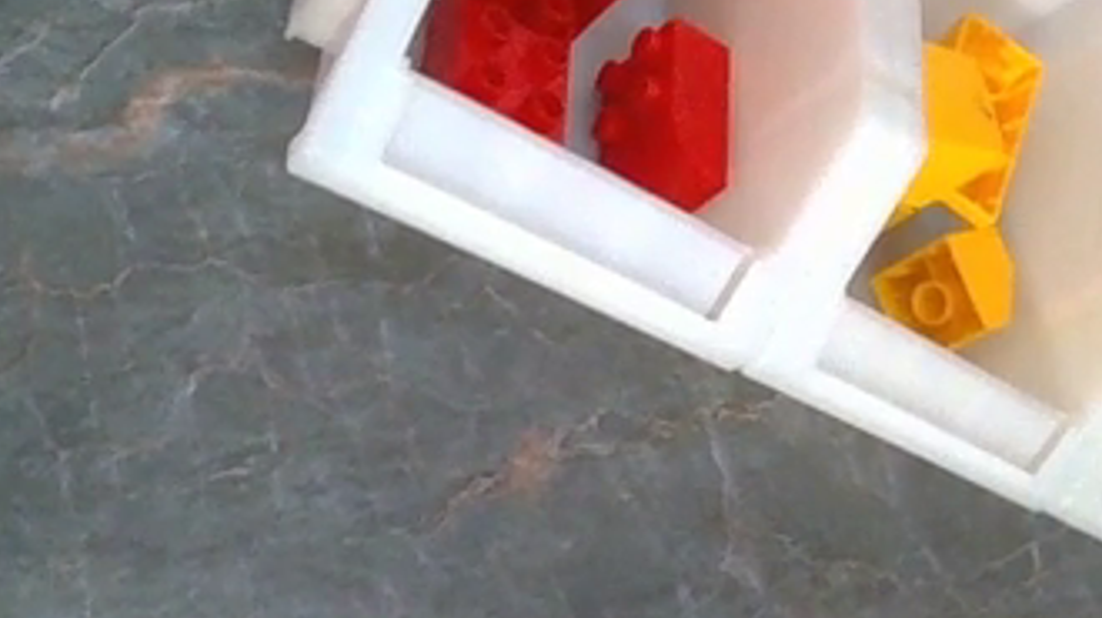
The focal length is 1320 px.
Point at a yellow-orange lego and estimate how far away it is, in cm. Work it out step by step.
Pixel: (946, 295)
Edge pixels: (928, 246), (974, 338)
Size in the image = sqrt((974 - 928)^2 + (338 - 246)^2) = 103 px
Physical size ≈ 3.1 cm
Depth = focal length * physical size / size in the image = 1320 * 3.1 / 103 = 39.7 cm
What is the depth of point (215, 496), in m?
0.258
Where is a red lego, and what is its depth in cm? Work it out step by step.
Pixel: (666, 95)
Edge pixels: (599, 115), (729, 115)
Size in the image = 729 - 599 = 130 px
Physical size ≈ 3.5 cm
Depth = focal length * physical size / size in the image = 1320 * 3.5 / 130 = 35.5 cm
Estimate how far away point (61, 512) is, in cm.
23.8
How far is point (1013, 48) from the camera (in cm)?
40.9
